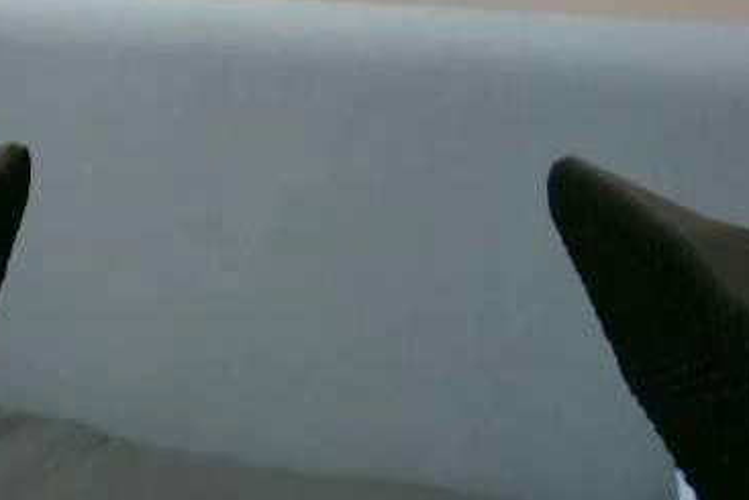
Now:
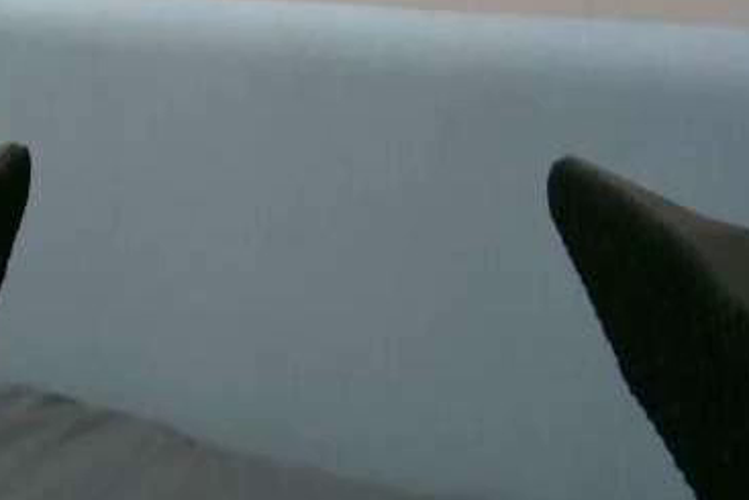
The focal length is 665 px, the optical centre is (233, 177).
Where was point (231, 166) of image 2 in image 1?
[141, 159]
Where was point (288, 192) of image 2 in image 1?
[198, 184]
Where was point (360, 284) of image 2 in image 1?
[271, 271]
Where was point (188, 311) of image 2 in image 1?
[103, 305]
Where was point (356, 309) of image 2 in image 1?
[267, 295]
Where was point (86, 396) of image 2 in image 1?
[2, 397]
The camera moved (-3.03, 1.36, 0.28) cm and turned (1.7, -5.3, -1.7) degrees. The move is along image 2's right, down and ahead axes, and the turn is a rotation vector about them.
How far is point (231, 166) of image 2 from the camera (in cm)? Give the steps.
In image 1: (141, 159)
Lens distortion: small
Without the rotation = (141, 159) rotated by (-1.7, 5.3, 1.7) degrees = (203, 177)
Shift in x = 203 - 231 = -28 px
Pixels from centre = 203 - 233 = -30 px
Depth = (focal length * move right - pixels from centre * move ahead) / shift = (665 * (-3.03) - (-30) * 0.28) / (-28) = (-2014.95 - (-8.4)) / (-28) = -2006.55 / (-28) = 71.7 cm
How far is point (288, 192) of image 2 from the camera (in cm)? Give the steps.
In image 1: (198, 184)
Lens distortion: small
Without the rotation = (198, 184) rotated by (-1.7, 5.3, 1.7) degrees = (259, 204)
Shift in x = 259 - 288 = -29 px
Pixels from centre = 259 - 233 = 26 px
Depth = (focal length * move right - pixels from centre * move ahead) / shift = (665 * (-3.03) - 26 * 0.28) / (-29) = (-2014.95 - 7.28) / (-29) = -2022.23 / (-29) = 69.7 cm
